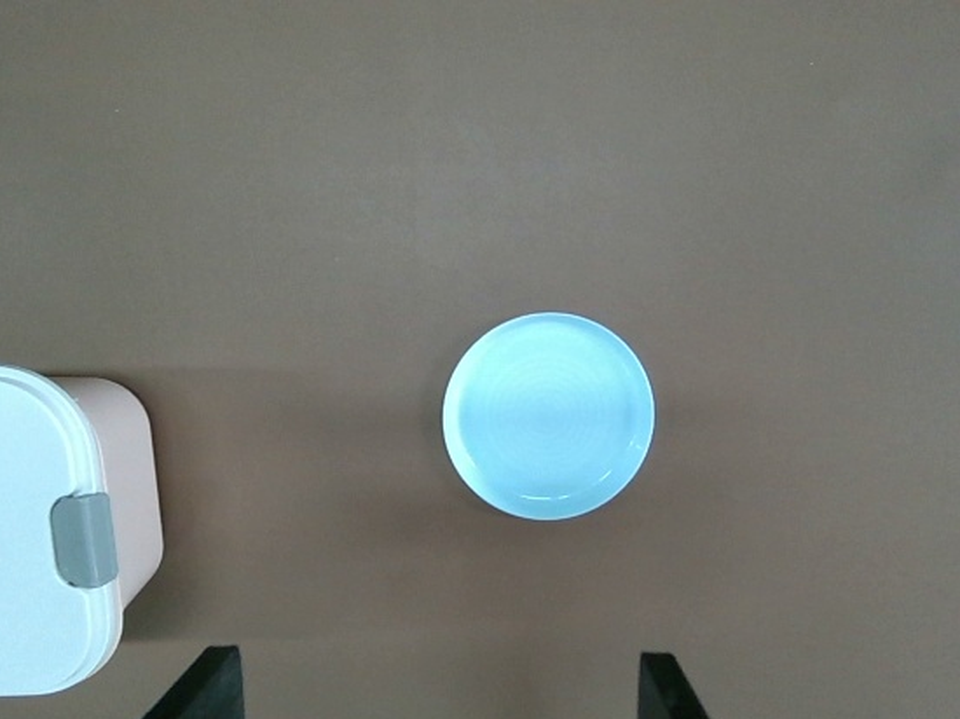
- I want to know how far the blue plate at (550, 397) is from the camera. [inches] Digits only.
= 23.5
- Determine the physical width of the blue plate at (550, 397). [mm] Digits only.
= 183
